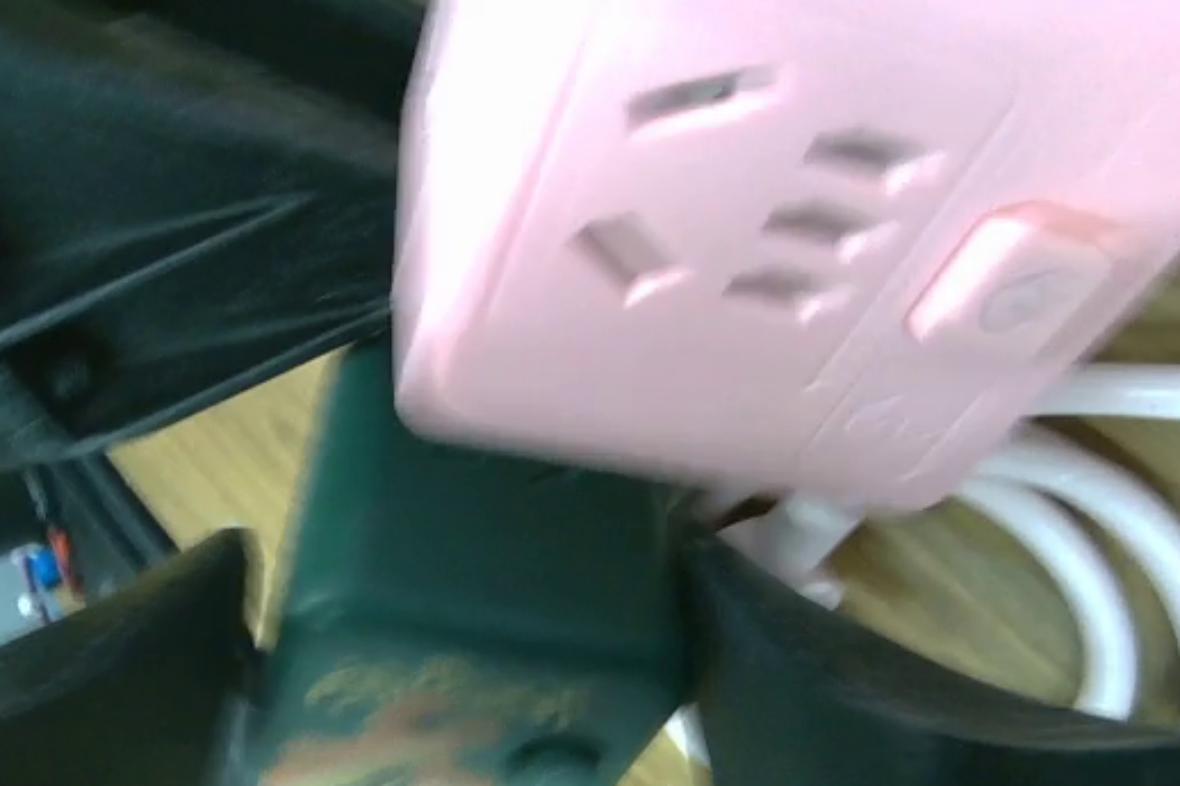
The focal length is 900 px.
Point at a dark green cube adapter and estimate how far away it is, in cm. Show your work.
Position in the image: (477, 664)
Edges: (292, 565), (684, 649)
Span in the image = sqrt((684 - 292)^2 + (649 - 565)^2) = 401 px
Actual span: about 5.4 cm
Depth = focal length * actual span / span in the image = 900 * 5.4 / 401 = 12.1 cm
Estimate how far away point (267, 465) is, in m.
0.306
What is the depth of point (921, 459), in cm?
8.6
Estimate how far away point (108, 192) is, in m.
0.116
